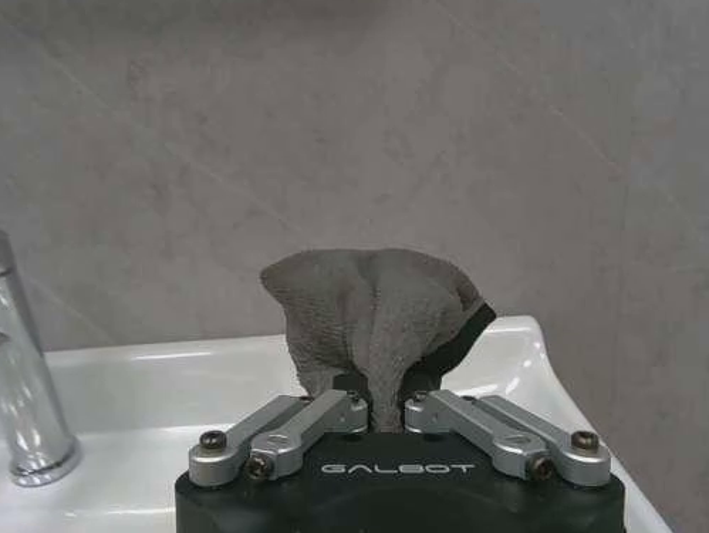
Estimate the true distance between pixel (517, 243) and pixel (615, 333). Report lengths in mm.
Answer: 129 millimeters.
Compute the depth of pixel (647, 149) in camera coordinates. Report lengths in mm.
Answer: 446 millimeters.
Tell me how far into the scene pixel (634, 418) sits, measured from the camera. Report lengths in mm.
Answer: 526 millimeters.
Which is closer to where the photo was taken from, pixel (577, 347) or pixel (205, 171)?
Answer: Pixel (205, 171).
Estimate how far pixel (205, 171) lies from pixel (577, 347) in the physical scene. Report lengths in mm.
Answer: 356 millimeters.
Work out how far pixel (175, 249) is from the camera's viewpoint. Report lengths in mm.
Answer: 451 millimeters.
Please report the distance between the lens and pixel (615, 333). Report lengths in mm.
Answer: 496 millimeters.
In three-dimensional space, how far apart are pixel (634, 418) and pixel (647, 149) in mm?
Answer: 253 millimeters.
